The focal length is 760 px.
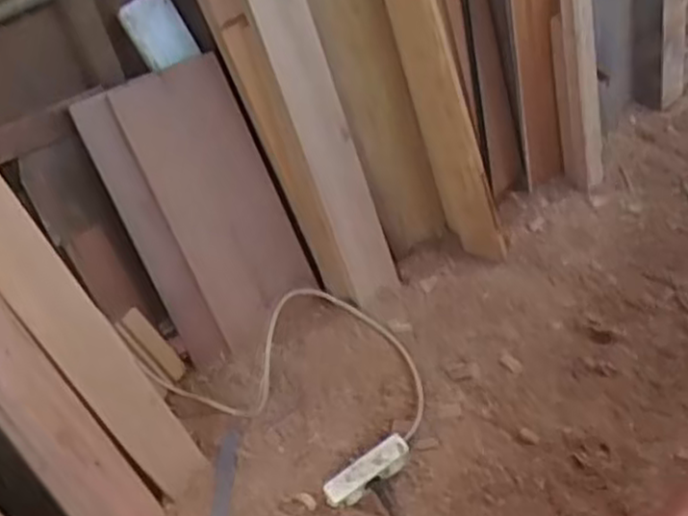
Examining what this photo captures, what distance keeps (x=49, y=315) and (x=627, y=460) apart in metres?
1.02

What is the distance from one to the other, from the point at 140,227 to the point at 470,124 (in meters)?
0.67

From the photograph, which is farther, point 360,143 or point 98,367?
point 360,143

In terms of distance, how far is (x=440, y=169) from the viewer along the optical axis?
5.169 ft

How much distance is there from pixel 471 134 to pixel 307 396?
607 mm

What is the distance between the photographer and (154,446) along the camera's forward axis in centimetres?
130.9

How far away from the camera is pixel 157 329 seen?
1.55 m

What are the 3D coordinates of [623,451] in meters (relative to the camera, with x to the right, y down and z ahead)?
(0.518, 0.357, 1.389)

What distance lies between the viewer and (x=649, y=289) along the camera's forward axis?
1.59 m

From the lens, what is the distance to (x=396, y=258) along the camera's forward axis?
1.67 meters

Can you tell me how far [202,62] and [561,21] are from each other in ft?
3.00

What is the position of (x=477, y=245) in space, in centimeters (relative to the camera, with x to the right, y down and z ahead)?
(31.6, -2.9, 176.5)

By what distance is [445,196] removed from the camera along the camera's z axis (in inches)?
65.41

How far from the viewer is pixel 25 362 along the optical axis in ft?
3.87

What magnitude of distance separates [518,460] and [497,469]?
0.04 metres

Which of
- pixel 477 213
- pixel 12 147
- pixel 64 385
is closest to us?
pixel 64 385

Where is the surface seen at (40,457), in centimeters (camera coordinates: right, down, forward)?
(-46.4, 30.6, 122.5)

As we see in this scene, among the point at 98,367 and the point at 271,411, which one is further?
the point at 271,411

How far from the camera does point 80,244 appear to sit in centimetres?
145.3

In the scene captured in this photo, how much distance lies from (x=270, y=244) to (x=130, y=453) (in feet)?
1.61

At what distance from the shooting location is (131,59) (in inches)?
56.63

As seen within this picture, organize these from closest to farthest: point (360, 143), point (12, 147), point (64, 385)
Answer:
point (64, 385) → point (12, 147) → point (360, 143)

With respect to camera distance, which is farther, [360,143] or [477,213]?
[477,213]
